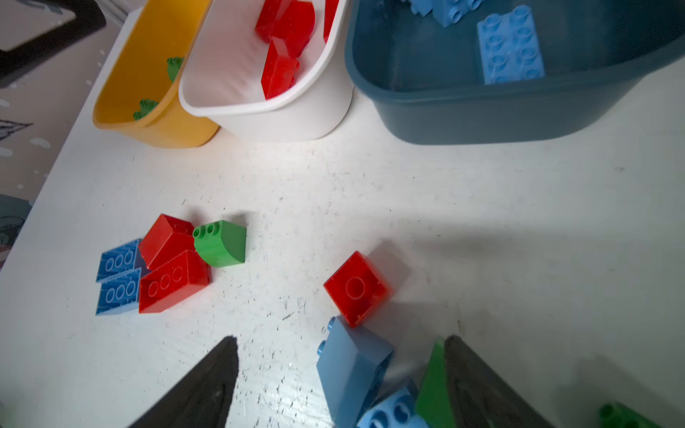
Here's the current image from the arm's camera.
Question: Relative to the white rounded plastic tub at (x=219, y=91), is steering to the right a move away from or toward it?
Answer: away from

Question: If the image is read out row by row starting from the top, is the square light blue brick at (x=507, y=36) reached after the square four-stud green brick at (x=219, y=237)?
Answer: no

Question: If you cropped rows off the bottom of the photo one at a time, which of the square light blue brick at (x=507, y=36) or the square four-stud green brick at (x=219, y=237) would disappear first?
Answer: the square four-stud green brick

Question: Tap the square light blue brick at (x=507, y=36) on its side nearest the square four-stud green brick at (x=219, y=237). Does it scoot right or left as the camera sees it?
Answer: right

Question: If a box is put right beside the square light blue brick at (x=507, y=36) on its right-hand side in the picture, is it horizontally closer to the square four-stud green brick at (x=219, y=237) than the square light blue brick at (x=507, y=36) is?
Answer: no

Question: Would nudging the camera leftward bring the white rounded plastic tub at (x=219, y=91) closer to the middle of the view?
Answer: yes

